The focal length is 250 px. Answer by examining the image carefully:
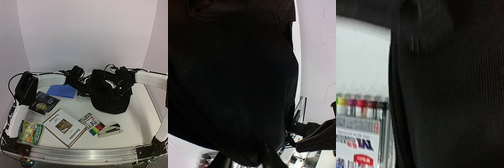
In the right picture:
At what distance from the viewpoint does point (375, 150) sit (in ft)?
0.70

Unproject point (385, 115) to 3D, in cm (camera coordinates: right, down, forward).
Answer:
(-3.1, 2.8, 22.0)

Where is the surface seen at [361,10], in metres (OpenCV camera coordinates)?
(-0.022, -0.029, 0.092)

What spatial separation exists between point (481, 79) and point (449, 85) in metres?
0.02

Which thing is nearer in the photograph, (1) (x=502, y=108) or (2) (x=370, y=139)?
(1) (x=502, y=108)

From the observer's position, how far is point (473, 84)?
14.9 cm

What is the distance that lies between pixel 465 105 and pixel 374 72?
0.373ft

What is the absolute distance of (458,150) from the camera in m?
0.15

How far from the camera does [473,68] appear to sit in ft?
0.49

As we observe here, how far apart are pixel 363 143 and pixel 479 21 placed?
0.15m

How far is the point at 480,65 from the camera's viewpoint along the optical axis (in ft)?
0.48

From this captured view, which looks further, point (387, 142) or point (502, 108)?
point (387, 142)

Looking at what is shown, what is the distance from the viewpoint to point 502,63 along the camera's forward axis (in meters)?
0.14

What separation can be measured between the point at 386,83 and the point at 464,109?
100mm

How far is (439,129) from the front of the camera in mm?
158

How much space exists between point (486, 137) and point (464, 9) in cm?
8.0

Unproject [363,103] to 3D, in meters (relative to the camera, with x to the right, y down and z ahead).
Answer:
(-0.052, 0.018, 0.230)

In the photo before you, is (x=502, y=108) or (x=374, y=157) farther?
(x=374, y=157)

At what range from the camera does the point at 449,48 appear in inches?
6.19

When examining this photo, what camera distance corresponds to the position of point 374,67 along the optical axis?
0.777 ft
